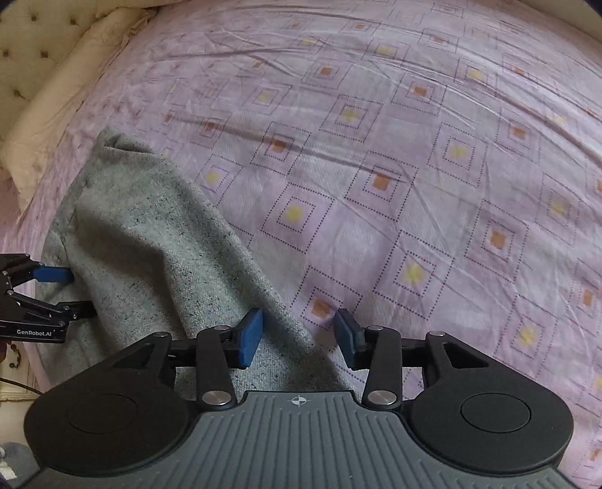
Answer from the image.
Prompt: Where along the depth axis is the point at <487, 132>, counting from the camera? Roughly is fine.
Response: 6 inches.

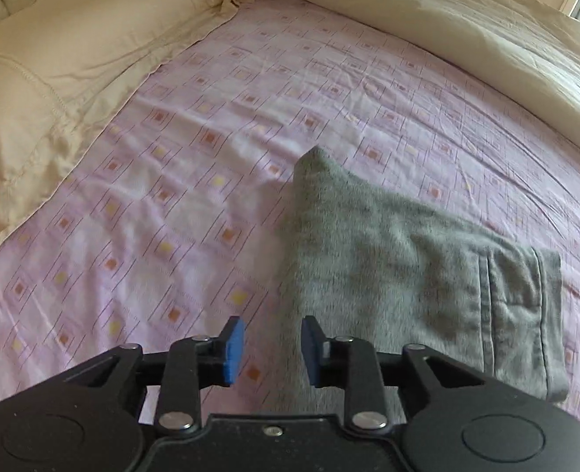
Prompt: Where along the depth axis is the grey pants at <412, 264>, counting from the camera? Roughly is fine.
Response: 10 inches.

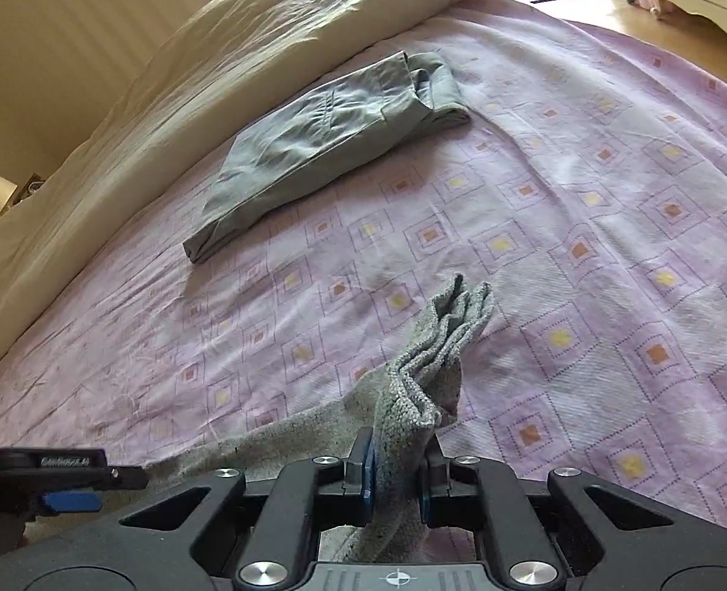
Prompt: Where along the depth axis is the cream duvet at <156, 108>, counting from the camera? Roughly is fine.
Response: 38 inches.

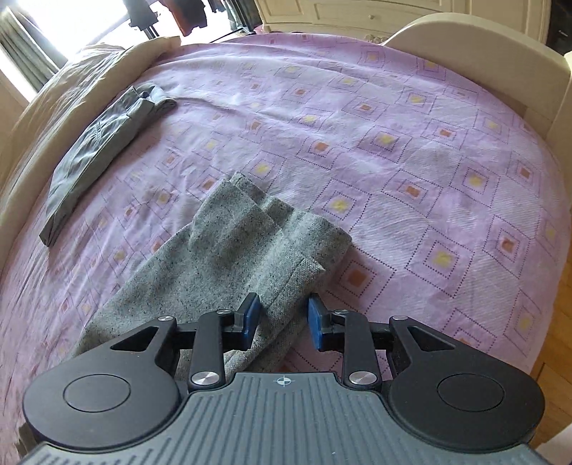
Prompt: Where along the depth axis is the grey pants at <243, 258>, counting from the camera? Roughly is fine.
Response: 7 inches.

